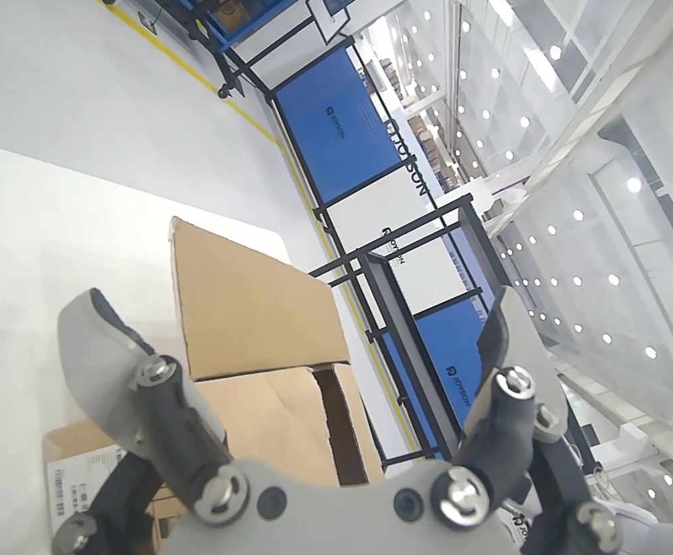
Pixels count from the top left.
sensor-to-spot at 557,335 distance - 5.48 meters
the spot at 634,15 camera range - 3.24 meters
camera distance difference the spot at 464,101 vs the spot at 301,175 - 1.53 meters
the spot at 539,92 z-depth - 4.17 meters
